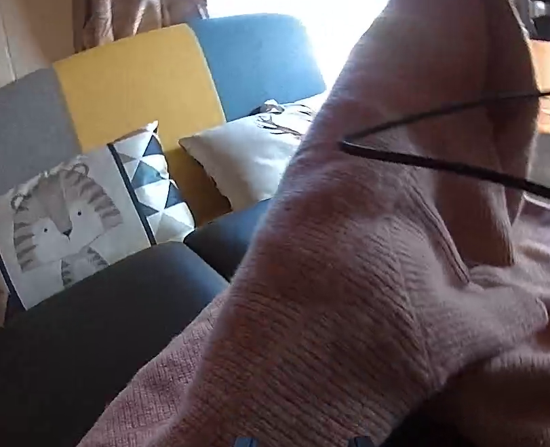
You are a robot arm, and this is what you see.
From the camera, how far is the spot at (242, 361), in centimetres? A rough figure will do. 16 centimeters
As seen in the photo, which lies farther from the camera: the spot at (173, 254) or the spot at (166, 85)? the spot at (166, 85)
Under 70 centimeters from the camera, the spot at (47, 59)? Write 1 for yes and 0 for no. 0
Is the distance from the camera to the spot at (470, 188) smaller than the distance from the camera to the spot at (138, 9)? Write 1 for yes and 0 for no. 1
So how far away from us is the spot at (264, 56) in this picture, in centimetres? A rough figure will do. 117 centimeters
